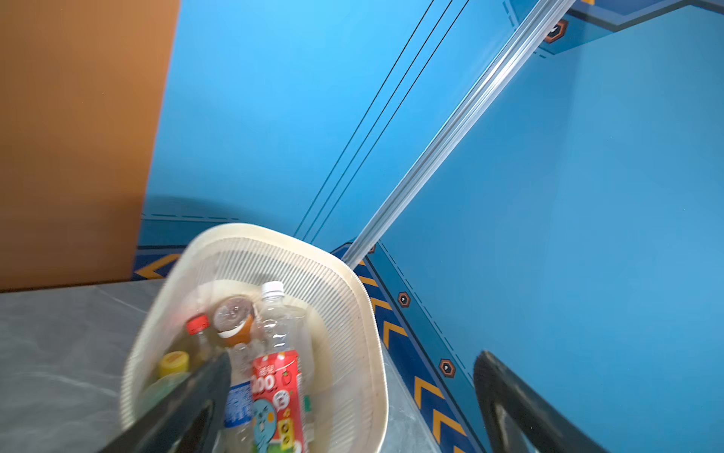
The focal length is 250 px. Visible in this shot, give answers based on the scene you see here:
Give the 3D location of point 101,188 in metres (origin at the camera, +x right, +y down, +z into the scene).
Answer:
(-0.368, -0.045, 0.370)

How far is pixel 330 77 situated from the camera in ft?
1.400

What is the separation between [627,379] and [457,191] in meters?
0.452

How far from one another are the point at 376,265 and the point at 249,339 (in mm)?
532

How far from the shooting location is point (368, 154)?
1.984ft

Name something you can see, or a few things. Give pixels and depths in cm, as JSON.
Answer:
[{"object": "cream slatted bin", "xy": [352, 282], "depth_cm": 39.3}]

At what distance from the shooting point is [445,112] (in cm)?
63.6

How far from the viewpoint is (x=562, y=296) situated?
0.508 meters

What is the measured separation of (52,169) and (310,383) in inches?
17.17

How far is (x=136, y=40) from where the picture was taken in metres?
0.283

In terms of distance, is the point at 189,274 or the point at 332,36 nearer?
the point at 189,274

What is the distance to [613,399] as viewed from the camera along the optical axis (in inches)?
17.88

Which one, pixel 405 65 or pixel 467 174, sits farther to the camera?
pixel 467 174

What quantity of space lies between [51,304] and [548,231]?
0.909m

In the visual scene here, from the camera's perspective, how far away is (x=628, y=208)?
45.1cm

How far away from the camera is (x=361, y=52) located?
0.421m

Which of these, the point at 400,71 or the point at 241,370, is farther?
the point at 400,71

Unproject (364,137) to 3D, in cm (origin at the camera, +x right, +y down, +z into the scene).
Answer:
(2.4, -17.4, 55.9)
